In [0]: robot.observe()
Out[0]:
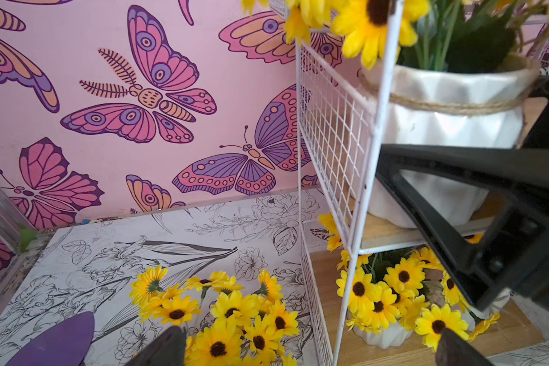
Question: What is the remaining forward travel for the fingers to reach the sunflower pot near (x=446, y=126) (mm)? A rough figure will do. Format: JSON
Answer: {"value_mm": 59}

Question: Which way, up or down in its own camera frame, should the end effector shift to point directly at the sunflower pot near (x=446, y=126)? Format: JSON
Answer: {"value": "up"}

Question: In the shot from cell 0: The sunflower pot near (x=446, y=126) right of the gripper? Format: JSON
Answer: {"value": true}

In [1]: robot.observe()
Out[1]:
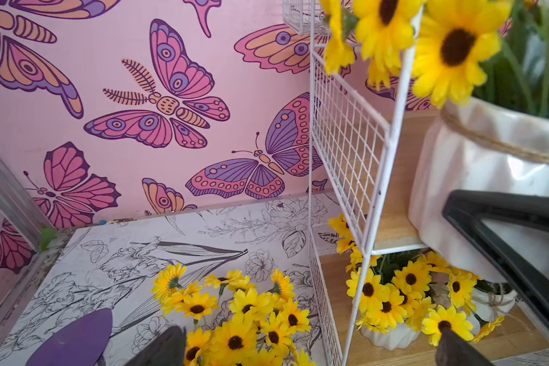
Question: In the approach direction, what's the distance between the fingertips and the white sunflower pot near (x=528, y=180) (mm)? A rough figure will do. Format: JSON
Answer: {"value_mm": 43}

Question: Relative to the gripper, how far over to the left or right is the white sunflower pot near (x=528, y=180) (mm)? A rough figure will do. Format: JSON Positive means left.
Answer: {"left_mm": -98}

